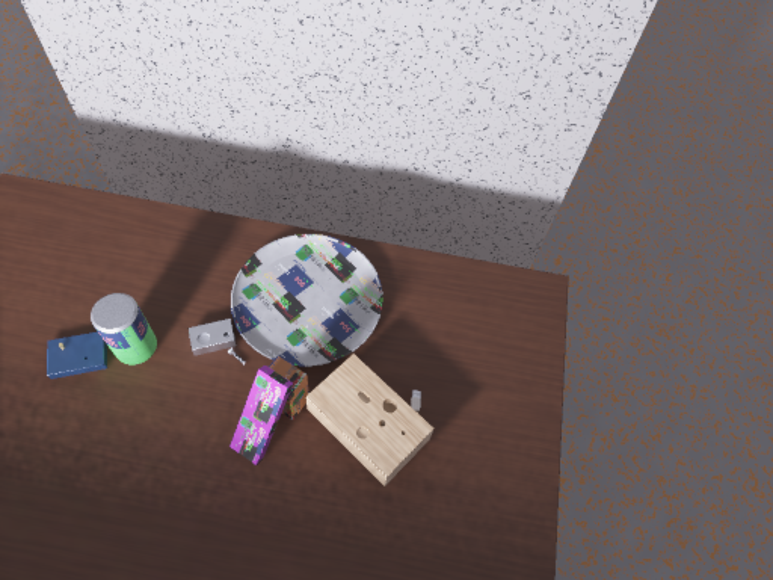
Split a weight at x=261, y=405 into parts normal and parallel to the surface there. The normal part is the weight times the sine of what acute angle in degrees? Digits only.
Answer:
37
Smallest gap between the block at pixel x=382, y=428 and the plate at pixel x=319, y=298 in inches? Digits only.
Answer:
0.7
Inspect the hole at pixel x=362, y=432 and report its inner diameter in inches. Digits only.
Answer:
0.7
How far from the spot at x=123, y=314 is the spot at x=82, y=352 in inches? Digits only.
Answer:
5.5
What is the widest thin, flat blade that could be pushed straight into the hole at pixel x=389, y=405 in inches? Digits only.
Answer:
0.9
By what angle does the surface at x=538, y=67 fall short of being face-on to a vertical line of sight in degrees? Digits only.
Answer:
90
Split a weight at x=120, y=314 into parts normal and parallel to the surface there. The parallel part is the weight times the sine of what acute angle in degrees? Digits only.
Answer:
0
